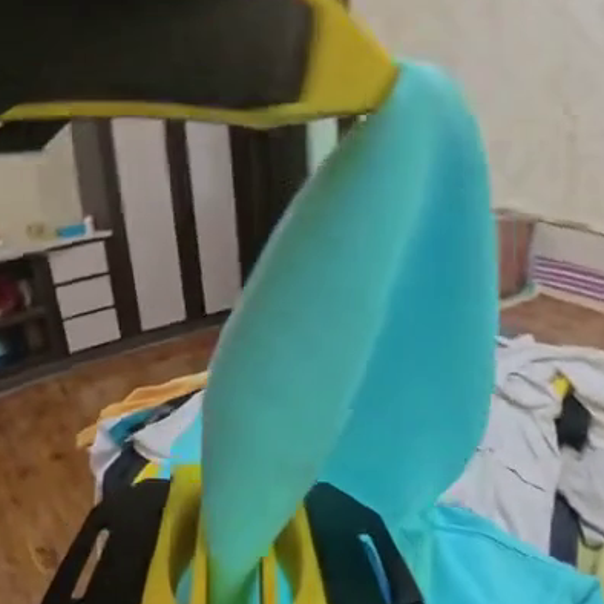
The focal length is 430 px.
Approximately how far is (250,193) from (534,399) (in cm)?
283.4

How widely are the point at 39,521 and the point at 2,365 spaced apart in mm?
1514

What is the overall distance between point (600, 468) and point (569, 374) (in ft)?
0.408

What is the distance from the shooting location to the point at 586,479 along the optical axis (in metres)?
0.443

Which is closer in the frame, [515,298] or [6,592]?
[6,592]

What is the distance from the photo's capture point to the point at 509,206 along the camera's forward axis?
198.3 centimetres

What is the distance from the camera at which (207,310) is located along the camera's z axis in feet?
10.061

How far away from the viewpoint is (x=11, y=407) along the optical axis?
1.974 m

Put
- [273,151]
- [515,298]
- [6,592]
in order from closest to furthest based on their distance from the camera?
[6,592] → [515,298] → [273,151]

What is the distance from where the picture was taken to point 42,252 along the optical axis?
229.6cm

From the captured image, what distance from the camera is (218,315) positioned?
122.70 inches

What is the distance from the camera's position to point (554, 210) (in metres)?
1.836

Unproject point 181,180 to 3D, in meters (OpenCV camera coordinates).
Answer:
(-0.743, -0.829, 2.806)

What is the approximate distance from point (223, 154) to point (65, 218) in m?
1.123

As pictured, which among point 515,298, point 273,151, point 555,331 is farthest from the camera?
point 273,151

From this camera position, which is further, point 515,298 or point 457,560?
point 515,298

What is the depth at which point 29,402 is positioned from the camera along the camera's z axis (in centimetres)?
200.9

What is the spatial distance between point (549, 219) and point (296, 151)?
64.82 inches

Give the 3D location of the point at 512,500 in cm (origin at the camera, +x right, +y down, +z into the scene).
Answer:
(22.4, 18.1, 38.5)

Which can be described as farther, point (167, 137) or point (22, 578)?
point (167, 137)

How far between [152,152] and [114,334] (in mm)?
1195

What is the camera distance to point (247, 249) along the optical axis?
10.421ft

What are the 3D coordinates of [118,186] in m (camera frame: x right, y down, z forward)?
(-1.069, -0.771, 2.551)
